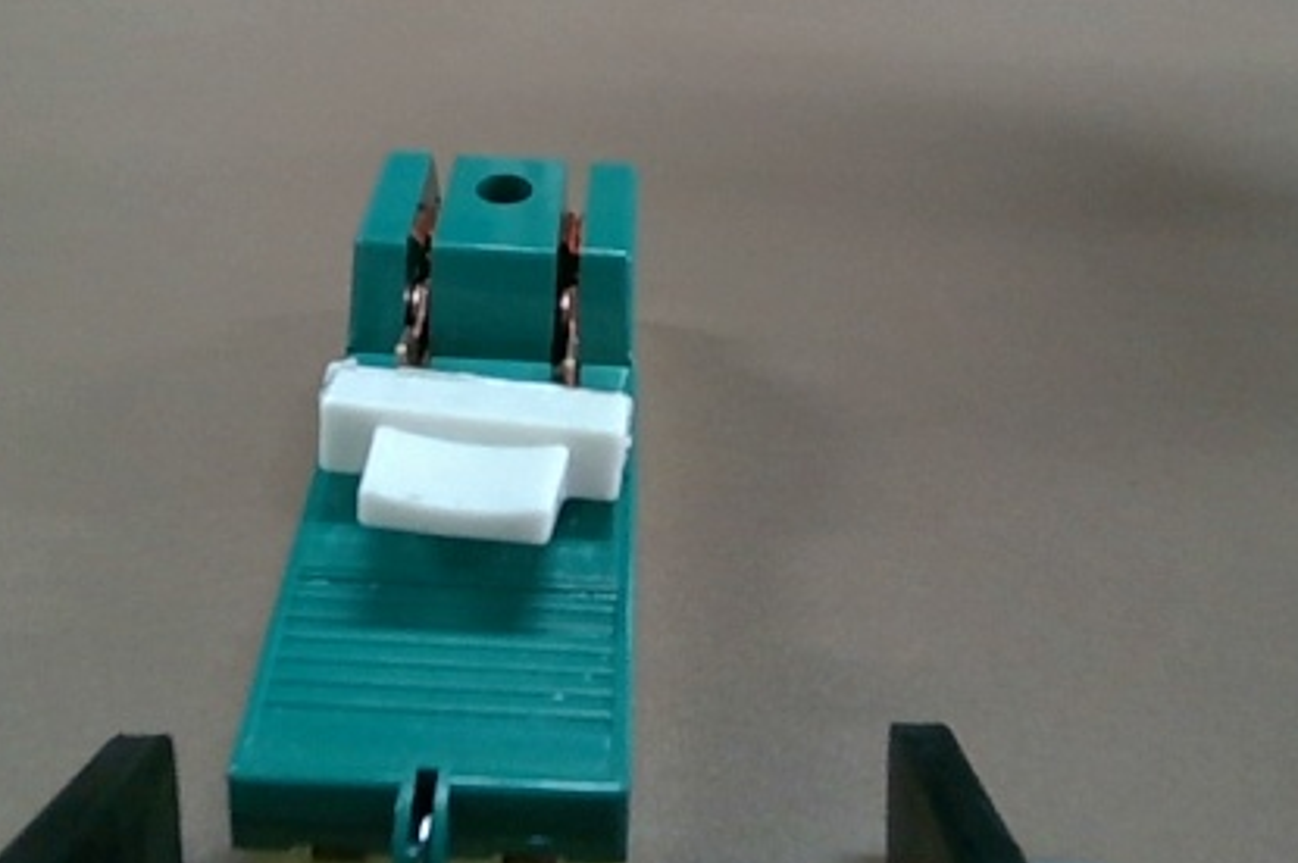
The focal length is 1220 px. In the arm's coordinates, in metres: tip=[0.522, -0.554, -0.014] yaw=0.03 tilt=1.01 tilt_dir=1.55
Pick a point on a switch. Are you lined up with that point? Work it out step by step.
Switch: pixel (448, 630)
Going straight down, the gripper lands at: (540, 756)
Error right in the picture ≈ -0.011 m
Error up in the picture ≈ -0.006 m (measured parallel to the ground, though from here the point appears above the landing spot)
Picture right, in the arm's axes = (cos(yaw), sin(yaw)) = (cos(0.03), sin(0.03)) = (1.000, 0.030)
Picture up, in the arm's axes = (-sin(yaw), cos(yaw)) = (-0.030, 1.000)
Move = error right * picture right + error up * picture up = -0.011 * (1.000, 0.030) + (-0.006) * (-0.030, 1.000) = (-0.011, -0.006) m
Target = tip + move = (0.522, -0.554) + (-0.011, -0.006) = (0.511, -0.560) m
Distance to move = sqrt((-0.011)^2 + (-0.006)^2) = 0.013 m
Lined up (within 0.02 m)? 0.013 < 0.02, so yes
